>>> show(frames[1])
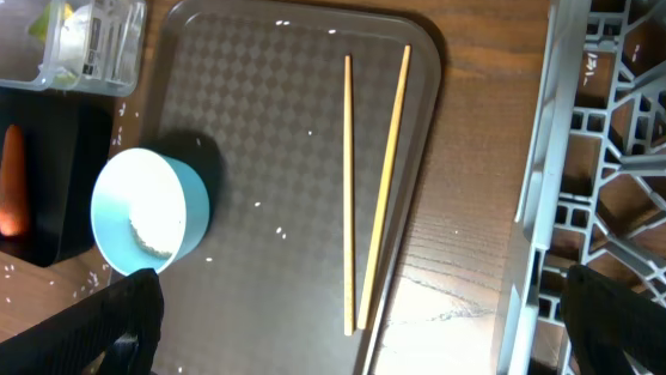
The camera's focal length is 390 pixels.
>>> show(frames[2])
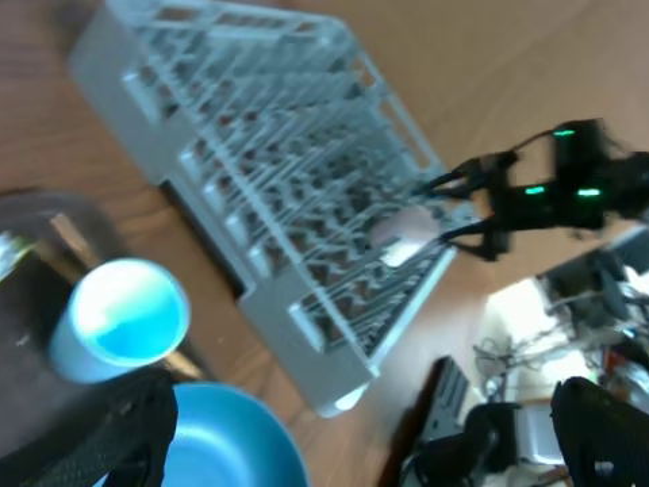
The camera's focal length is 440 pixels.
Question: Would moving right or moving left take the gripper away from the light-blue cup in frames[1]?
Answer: right

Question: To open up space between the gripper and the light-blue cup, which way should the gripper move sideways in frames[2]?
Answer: right

